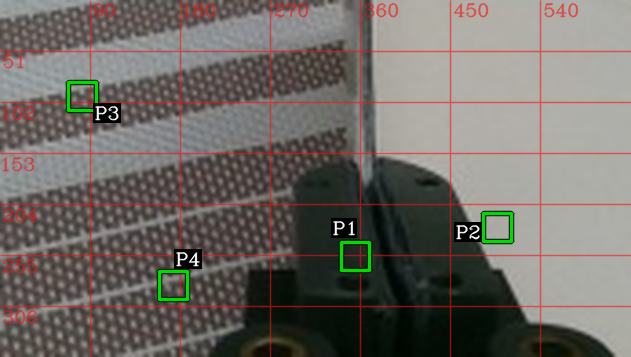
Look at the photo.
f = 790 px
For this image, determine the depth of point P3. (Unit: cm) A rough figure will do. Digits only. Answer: 17
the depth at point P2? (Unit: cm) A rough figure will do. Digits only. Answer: 17
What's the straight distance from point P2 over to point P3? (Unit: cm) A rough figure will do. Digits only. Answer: 9
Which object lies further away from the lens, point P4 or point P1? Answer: point P4
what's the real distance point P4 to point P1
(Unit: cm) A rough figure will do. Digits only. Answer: 8
